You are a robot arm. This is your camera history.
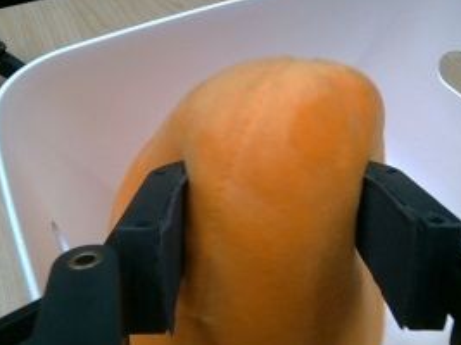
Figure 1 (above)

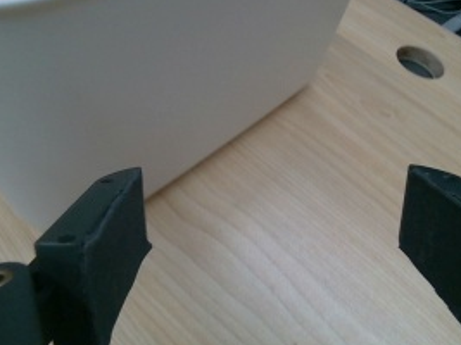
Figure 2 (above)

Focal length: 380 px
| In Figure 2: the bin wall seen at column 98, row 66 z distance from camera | 0.121 m |
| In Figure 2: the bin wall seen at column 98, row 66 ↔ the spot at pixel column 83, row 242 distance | 0.074 m |
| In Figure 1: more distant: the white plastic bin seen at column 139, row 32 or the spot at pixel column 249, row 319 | The white plastic bin seen at column 139, row 32 |
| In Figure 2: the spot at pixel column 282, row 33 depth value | 0.200 m |
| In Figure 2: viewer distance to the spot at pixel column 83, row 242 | 0.066 m |
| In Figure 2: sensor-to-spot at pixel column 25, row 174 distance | 0.147 m |
